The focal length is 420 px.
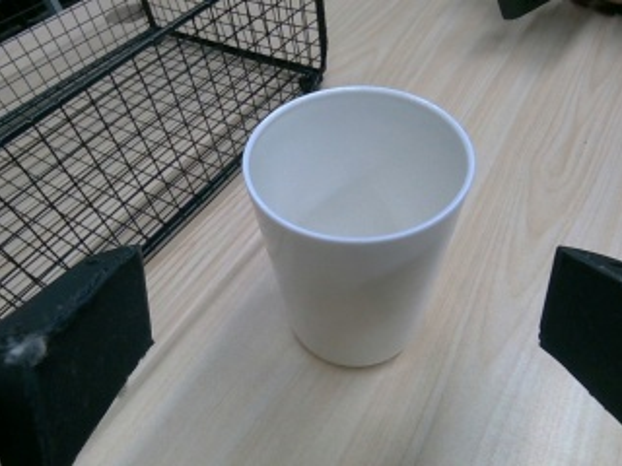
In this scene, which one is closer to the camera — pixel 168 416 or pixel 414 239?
pixel 414 239

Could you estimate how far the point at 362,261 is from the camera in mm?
118

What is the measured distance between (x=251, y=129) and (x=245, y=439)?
8.25 inches

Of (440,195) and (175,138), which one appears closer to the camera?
(440,195)

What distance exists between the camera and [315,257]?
12.2 centimetres

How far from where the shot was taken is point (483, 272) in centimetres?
22.0

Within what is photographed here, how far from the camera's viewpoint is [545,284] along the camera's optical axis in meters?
0.213

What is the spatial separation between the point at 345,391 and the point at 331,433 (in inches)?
0.74

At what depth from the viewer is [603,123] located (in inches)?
11.21

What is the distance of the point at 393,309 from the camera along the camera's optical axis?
0.485ft

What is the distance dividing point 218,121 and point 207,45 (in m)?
0.121

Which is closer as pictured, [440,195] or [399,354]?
[440,195]

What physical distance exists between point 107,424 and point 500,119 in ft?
0.980

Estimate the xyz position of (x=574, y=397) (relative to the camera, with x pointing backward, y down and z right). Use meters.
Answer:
(-0.178, 0.070, 0.112)

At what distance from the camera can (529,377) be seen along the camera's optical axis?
0.184 m

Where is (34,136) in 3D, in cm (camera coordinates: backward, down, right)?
(-32.6, -7.5, -21.7)

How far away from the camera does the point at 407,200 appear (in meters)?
0.179

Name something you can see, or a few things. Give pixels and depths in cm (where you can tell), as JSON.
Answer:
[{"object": "cup", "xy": [360, 224], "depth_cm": 20.0}, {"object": "basket", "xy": [41, 146]}]
